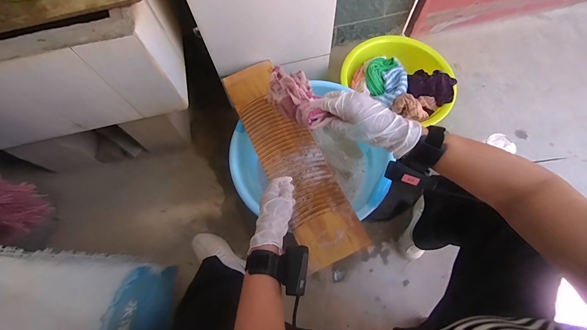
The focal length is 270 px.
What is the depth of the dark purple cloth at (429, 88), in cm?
85.9
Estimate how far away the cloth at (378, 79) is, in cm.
89.6
